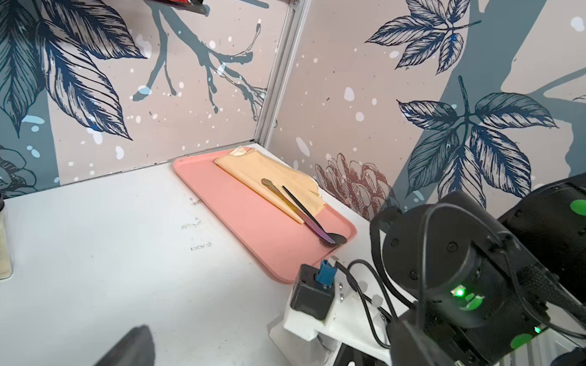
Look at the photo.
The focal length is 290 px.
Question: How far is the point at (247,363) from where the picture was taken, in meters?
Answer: 0.367 m

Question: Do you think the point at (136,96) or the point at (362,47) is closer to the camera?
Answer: the point at (136,96)

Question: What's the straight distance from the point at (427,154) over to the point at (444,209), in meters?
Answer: 0.556 m

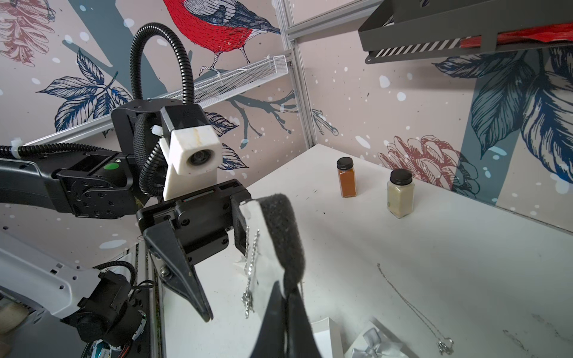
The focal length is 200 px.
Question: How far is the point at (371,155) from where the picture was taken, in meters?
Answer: 0.713 m

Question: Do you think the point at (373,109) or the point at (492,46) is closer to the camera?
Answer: the point at (492,46)

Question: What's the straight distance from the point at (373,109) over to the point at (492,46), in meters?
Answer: 0.371 m

